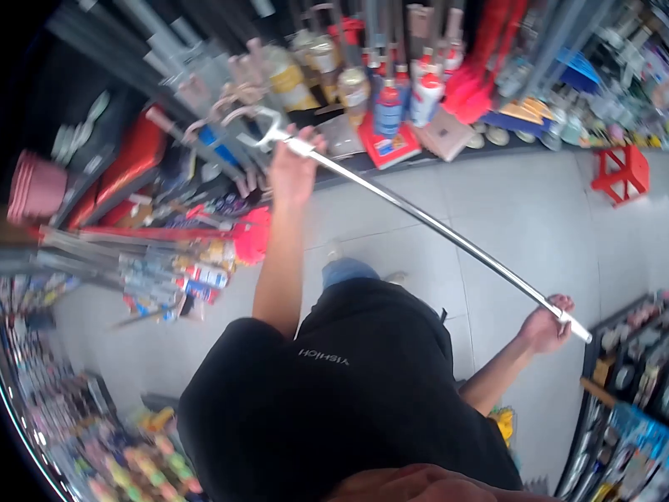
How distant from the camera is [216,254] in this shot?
167.4cm

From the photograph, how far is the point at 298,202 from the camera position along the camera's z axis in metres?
0.459

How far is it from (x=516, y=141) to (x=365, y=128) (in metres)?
1.053

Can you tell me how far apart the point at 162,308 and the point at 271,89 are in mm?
1844

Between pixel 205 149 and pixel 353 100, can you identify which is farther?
pixel 205 149

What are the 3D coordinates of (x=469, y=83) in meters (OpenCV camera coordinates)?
(0.535, -0.706, 0.799)

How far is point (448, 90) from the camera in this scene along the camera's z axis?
2.889 feet

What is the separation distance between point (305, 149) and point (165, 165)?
1061 mm

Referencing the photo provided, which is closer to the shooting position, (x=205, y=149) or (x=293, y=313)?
(x=293, y=313)

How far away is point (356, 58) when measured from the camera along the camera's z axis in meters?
0.715

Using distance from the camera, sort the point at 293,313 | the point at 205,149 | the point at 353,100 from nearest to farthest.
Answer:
1. the point at 293,313
2. the point at 353,100
3. the point at 205,149

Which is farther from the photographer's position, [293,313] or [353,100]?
[353,100]

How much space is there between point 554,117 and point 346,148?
4.161 feet

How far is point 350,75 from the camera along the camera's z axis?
2.444 feet

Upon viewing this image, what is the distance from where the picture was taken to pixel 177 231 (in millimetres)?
1614

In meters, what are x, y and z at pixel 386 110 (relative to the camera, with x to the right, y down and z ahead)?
(0.204, -0.594, 0.958)

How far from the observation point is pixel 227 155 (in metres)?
1.124

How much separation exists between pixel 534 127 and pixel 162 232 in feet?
8.182

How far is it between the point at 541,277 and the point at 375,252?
1.045 m

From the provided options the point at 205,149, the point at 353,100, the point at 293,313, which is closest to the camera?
the point at 293,313

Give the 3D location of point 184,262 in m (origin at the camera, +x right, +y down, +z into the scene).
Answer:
(-1.078, 0.081, 1.616)

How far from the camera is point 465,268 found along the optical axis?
4.470 feet

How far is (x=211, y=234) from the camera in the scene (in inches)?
63.67
